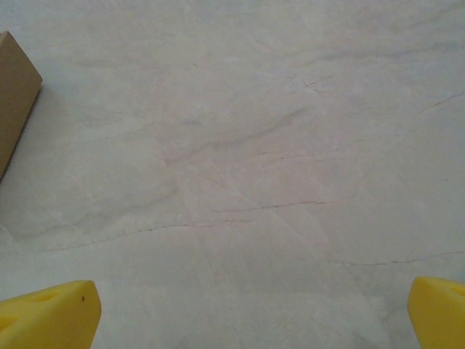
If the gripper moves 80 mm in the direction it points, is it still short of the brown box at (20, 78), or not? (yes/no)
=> yes
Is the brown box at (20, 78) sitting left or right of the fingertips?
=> left
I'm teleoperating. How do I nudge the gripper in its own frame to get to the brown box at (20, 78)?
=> 164 mm to the left / 40 mm up / 157 mm forward
